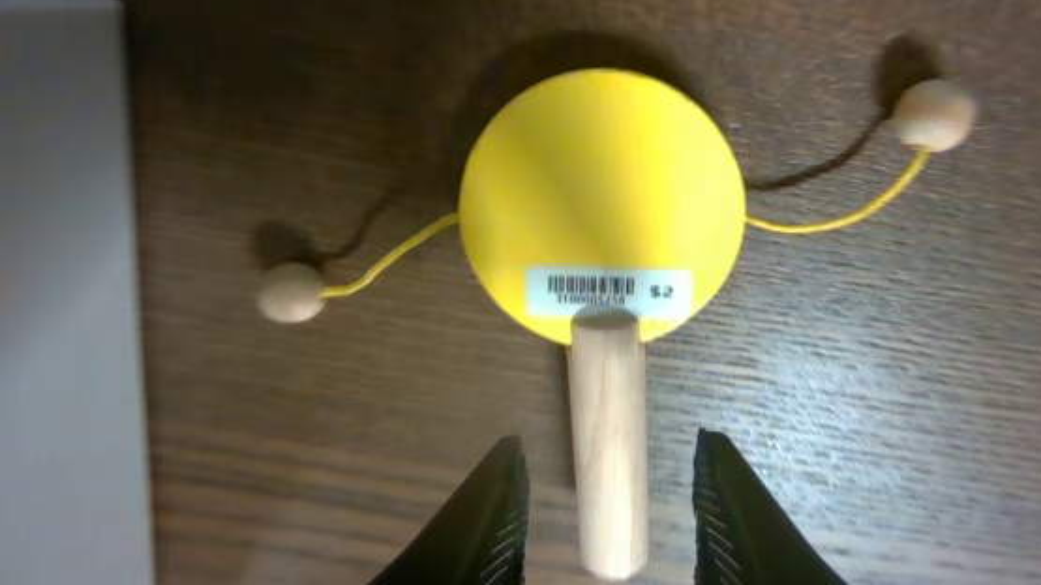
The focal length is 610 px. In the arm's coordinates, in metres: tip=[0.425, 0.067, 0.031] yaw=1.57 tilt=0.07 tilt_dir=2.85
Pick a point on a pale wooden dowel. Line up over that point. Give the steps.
Pale wooden dowel: pixel (606, 359)
Where the gripper would land: (592, 391)
Offset right in the image: about 0.003 m
Offset up in the image: about 0.007 m
Image right, in the arm's axes = (cos(yaw), sin(yaw)) = (cos(1.57), sin(1.57)) = (0.001, 1.000)
Image up, in the arm's axes = (-sin(yaw), cos(yaw)) = (-1.000, 0.001)
Move = offset right * image right + offset up * image up = 0.003 * (0.001, 1.000) + 0.007 * (-1.000, 0.001) = (-0.007, 0.003) m
New position = tip + move = (0.425, 0.067) + (-0.007, 0.003) = (0.418, 0.070) m
Distance to move = sqrt((-0.007)^2 + 0.003^2) = 0.008 m
Already lined up (within 0.02 m)? 0.008 < 0.02, so yes
